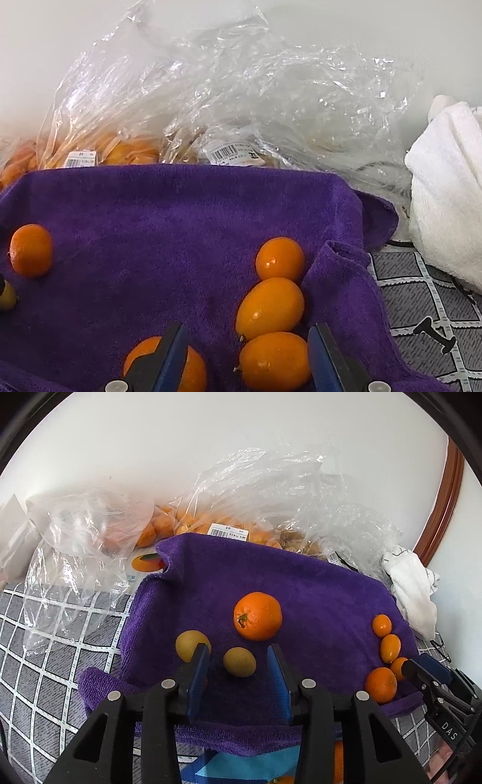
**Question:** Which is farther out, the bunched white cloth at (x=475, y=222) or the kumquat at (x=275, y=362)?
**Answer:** the bunched white cloth

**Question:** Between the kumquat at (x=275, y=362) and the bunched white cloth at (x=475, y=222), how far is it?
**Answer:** ~6.4 in

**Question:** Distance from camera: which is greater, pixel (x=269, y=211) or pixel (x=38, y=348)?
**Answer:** pixel (x=269, y=211)

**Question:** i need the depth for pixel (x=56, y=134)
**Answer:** ~13.3 in

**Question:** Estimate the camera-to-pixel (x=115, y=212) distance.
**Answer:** ~10.4 in

